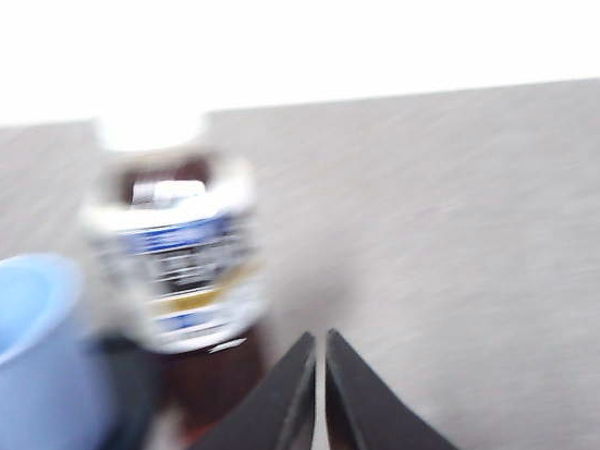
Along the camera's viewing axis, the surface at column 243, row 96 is 27.2 inches out.
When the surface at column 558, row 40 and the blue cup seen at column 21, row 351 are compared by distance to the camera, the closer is the blue cup seen at column 21, row 351.
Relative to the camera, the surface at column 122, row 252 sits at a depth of 7.9 inches.
